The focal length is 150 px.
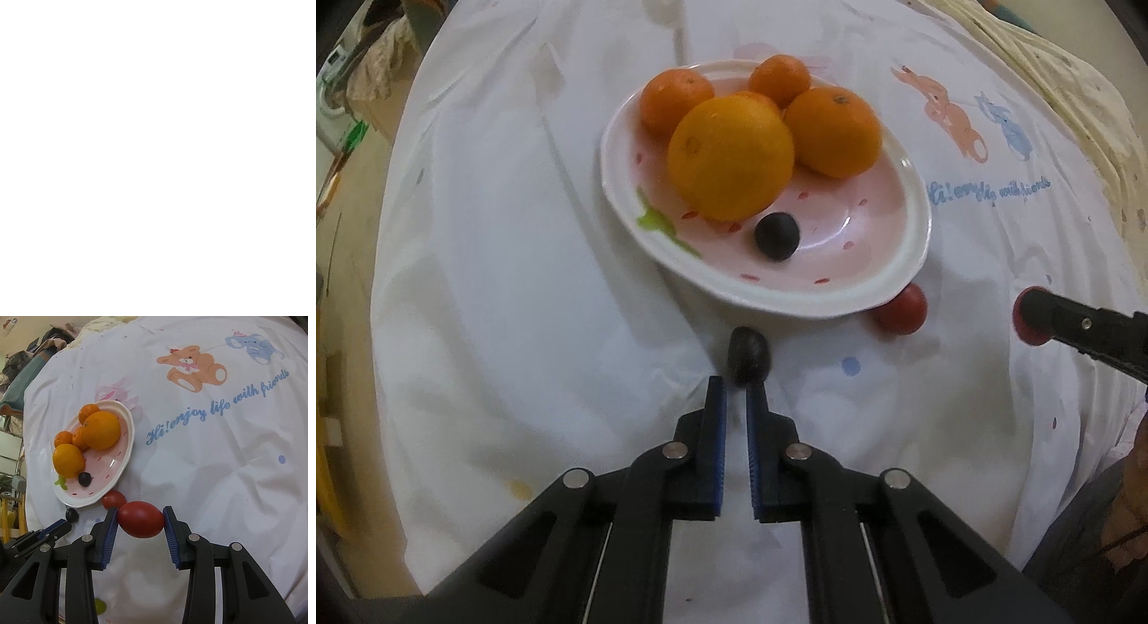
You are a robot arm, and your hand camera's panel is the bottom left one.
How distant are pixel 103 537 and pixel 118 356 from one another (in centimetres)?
40.6

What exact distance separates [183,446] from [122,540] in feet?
0.472

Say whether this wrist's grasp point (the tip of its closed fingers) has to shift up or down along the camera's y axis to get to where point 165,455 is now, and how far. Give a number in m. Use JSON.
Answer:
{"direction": "up", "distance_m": 0.057}

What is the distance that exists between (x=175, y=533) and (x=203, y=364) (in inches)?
9.99

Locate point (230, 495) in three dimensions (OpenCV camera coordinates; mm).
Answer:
(84, 27, 142)

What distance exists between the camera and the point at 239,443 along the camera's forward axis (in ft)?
0.496

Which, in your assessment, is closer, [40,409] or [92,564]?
[92,564]

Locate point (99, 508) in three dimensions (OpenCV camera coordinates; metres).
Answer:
(-0.081, 0.058, 0.203)

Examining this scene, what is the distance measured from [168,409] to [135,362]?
0.177m

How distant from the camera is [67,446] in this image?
0.680ft

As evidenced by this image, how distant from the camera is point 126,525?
0.103m

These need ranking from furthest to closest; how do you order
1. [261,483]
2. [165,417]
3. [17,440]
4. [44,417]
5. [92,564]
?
[17,440] → [44,417] → [165,417] → [261,483] → [92,564]

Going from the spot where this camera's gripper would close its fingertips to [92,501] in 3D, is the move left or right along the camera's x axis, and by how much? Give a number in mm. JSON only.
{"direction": "left", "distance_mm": 72}

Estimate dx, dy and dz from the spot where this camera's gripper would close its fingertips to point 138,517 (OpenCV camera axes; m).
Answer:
(0.000, -0.005, -0.026)

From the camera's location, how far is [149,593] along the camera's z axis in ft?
0.429

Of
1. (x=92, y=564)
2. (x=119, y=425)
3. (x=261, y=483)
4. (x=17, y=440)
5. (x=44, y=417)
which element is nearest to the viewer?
(x=92, y=564)

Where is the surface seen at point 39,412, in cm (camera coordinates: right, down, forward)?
(-36.8, -19.4, 34.3)

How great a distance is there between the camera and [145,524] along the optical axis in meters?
0.101

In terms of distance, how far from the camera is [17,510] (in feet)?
4.075

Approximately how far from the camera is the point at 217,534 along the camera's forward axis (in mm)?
131

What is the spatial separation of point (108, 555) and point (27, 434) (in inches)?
19.72

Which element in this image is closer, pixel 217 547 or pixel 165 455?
pixel 217 547

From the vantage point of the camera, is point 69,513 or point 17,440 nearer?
point 69,513

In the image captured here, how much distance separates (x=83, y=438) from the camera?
20.7 centimetres

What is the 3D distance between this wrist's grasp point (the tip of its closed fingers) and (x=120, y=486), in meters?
0.081

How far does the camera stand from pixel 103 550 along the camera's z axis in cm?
6.8

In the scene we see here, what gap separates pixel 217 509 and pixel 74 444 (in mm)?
246
